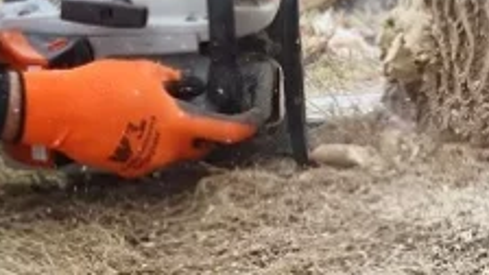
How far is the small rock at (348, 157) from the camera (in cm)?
666.4
